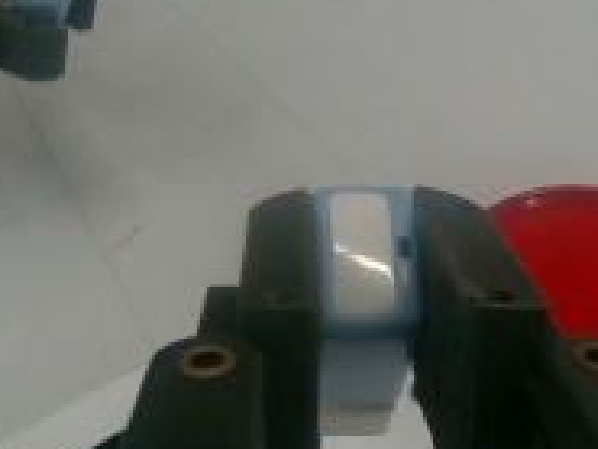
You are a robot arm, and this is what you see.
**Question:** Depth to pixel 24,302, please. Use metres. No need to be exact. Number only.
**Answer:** 0.24

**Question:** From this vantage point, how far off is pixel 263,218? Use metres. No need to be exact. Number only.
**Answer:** 0.10

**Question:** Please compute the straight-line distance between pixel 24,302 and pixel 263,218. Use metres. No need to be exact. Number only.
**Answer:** 0.17

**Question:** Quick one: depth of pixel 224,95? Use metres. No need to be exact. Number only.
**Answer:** 0.31

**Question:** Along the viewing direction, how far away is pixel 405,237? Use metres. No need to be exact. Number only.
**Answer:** 0.09

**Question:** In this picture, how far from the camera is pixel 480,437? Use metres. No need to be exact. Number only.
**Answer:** 0.08

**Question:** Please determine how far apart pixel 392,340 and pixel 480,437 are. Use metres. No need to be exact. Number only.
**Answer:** 0.02

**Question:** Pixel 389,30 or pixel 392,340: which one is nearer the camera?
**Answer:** pixel 392,340

